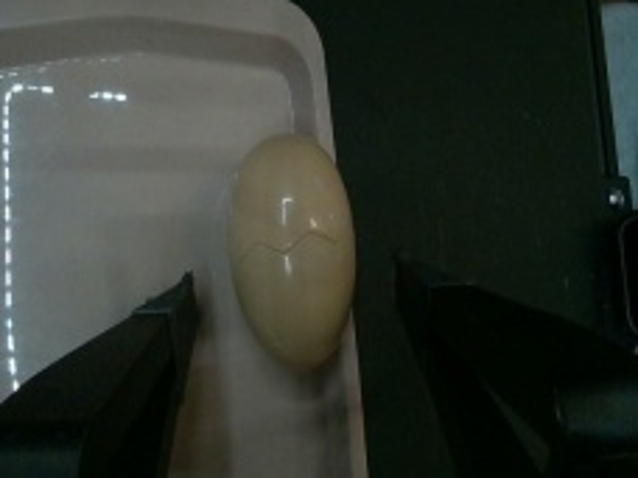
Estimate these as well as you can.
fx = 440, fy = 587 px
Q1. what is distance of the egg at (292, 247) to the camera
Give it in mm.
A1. Close to 147 mm.

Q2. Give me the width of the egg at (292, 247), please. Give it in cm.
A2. That'd be about 4 cm.

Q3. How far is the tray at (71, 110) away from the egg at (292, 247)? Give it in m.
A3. The distance is about 0.10 m.

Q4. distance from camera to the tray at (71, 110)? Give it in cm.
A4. Roughly 17 cm.

